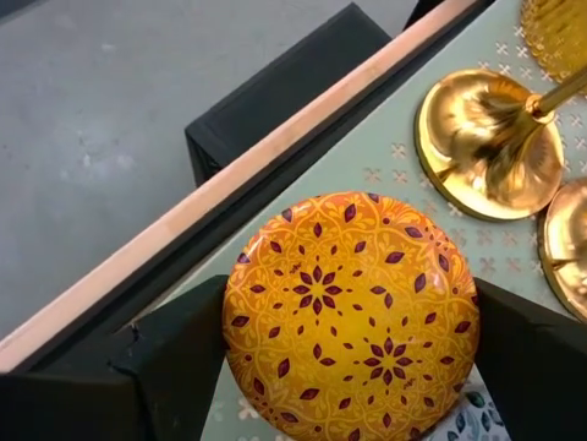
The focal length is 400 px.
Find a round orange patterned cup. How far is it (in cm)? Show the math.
Position in the image: (352, 305)
Edge pixels: (223, 316), (478, 316)
Size in pixels = 478 − 223 = 255 px
Physical size ≈ 6.0 cm
Distance from the camera = focal length × physical size / size in pixels = 400 × 6.0 / 255 = 9.4 cm
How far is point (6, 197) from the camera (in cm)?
106.1
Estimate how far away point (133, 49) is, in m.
1.241
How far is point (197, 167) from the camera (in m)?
0.784
